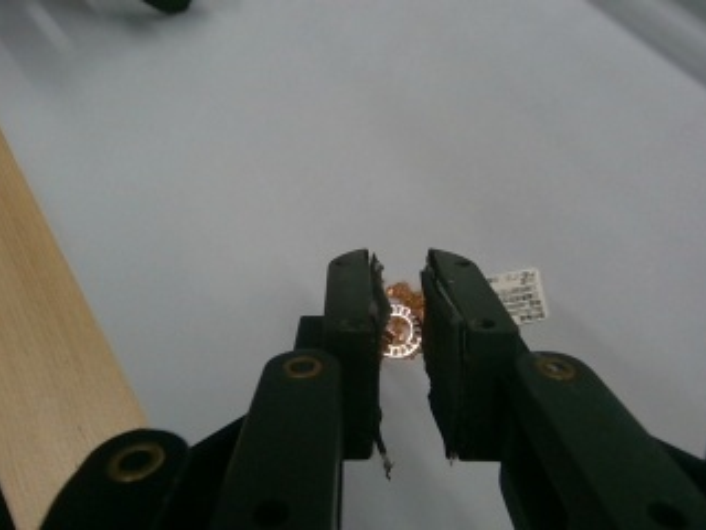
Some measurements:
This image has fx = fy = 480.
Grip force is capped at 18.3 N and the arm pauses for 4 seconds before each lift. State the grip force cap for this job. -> The grip force is capped at 18.3 N.
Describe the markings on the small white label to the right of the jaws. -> Rows of small dark print
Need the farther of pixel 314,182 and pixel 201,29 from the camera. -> Pixel 201,29.
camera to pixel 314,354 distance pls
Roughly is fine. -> 7 centimeters.
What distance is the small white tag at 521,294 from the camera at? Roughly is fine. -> 14 centimeters.
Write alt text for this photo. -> A dark two-jawed gripper reaches towards a shiny copper-coloured item with a white ring design on a pale surface.
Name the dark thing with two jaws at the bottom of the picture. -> A robot gripper
